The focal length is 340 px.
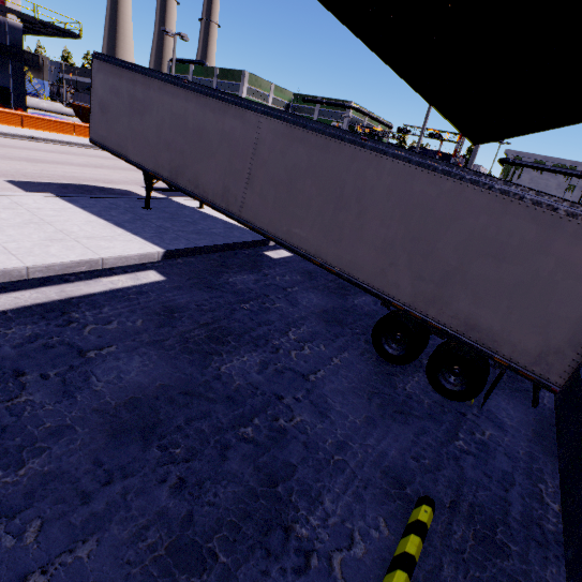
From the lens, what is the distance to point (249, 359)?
6.22m

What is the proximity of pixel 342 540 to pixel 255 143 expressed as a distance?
7.72m

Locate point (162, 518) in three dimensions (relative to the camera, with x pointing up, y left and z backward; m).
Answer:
(-2.29, 1.29, -3.61)

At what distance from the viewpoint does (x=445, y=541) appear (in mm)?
4044

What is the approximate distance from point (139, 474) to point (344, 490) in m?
2.42

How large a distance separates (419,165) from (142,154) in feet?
28.3

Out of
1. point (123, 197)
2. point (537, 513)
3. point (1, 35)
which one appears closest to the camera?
point (537, 513)

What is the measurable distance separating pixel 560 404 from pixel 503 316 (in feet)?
8.14

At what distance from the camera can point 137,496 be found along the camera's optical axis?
12.3 ft

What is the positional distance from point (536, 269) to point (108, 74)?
12977 mm

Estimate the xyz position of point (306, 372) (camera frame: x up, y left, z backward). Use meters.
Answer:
(-1.47, -0.29, -6.28)

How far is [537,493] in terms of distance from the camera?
16.5 feet

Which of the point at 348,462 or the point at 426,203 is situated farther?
the point at 426,203

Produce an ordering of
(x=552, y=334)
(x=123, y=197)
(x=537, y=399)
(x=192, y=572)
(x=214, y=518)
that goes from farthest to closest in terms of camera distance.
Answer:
(x=123, y=197), (x=537, y=399), (x=552, y=334), (x=214, y=518), (x=192, y=572)

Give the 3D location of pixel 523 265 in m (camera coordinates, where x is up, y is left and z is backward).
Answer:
(0.43, -3.80, -5.36)

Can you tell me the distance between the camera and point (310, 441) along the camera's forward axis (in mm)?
4911

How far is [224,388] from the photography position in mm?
5436

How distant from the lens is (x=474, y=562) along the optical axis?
3905 mm

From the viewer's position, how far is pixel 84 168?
17.3 metres

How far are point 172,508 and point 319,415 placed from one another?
2416 millimetres

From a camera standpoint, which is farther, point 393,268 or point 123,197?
point 123,197

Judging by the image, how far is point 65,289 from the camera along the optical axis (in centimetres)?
676
